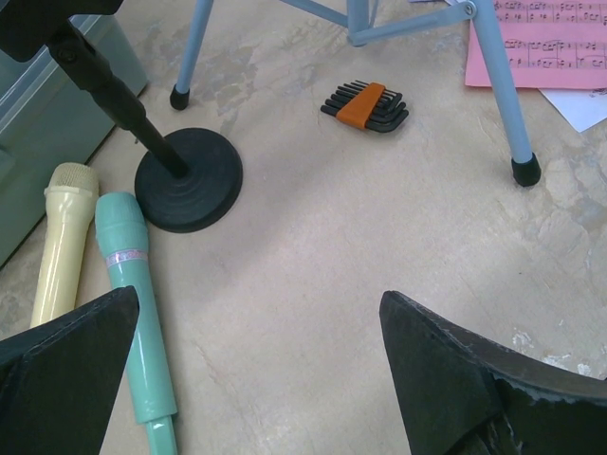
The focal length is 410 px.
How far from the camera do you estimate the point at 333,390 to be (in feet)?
1.049

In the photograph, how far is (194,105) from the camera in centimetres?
43.6

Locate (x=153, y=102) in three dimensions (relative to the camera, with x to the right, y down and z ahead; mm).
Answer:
(-169, -139, 447)

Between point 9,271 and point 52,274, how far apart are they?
89mm

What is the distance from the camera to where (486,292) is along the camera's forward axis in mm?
328

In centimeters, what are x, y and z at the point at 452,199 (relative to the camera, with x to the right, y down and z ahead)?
(12.7, -2.4, 35.7)

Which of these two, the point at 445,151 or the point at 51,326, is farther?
the point at 445,151

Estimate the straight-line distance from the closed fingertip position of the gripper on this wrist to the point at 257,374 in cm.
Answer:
20.9

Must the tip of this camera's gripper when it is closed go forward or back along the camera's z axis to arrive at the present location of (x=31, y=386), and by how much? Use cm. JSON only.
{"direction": "back", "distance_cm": 6.8}

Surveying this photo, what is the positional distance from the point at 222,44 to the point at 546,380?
47.3 cm

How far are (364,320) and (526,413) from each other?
27.4 centimetres

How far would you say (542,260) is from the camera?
330 mm

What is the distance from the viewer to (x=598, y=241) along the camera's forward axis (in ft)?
1.078

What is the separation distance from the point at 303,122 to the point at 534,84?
0.688ft

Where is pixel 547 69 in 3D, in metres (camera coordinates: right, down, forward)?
(0.218, -0.141, 0.377)

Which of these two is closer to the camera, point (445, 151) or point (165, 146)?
point (165, 146)

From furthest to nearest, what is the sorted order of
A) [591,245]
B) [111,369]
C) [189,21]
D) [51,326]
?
[189,21] → [591,245] → [111,369] → [51,326]

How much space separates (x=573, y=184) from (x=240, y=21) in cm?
37.7

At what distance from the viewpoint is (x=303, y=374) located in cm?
32.7

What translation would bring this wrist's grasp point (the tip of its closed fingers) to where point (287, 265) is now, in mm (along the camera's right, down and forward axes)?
(2, 9, 212)

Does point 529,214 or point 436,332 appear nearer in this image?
point 436,332

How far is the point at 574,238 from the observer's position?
1.089 feet

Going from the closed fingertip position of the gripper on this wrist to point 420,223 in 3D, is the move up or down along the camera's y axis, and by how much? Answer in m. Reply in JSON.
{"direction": "up", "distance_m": 0.029}

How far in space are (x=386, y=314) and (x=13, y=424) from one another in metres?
0.109

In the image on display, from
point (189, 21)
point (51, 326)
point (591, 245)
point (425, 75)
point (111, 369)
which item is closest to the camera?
point (51, 326)

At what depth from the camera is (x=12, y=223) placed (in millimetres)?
378

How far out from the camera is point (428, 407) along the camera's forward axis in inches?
4.11
